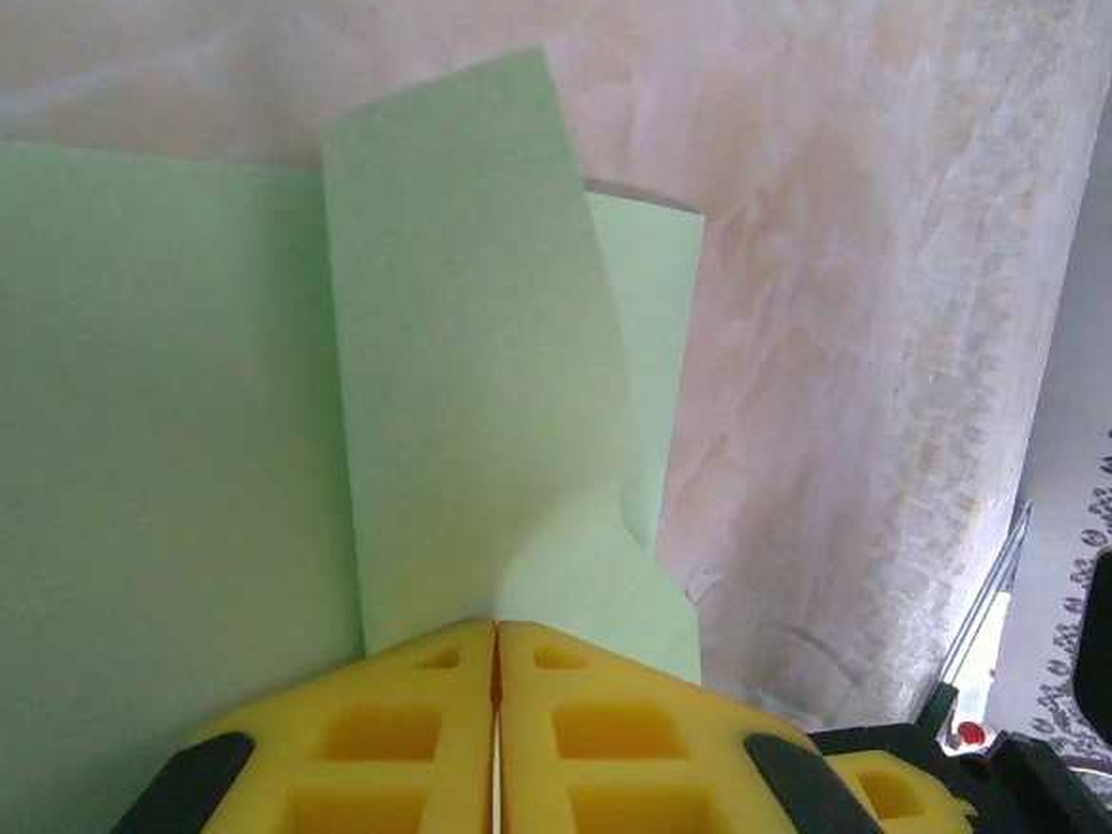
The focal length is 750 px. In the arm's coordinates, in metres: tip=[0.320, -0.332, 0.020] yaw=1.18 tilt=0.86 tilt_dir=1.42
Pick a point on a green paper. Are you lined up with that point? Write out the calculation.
Green paper: at (128, 509)
Spot straight below the gripper: (475, 645)
Error right in the image ≈ -0.039 m
Error up in the image ≈ 0.032 m
Image right, in the arm's axes = (cos(yaw), sin(yaw)) = (cos(1.18), sin(1.18)) = (0.381, 0.925)
Image up, in the arm's axes = (-sin(yaw), cos(yaw)) = (-0.925, 0.381)
Move = error right · image right + error up · image up = -0.039 · (0.381, 0.925) + 0.032 · (-0.925, 0.381) = (-0.044, -0.024) m
New position = tip + move = (0.320, -0.332) + (-0.044, -0.024) = (0.276, -0.356) m
Length of the move = √((-0.044)² + (-0.024)²) = 0.050 m
Lined up (within 0.02 m)? 0.050 ≥ 0.02, so no
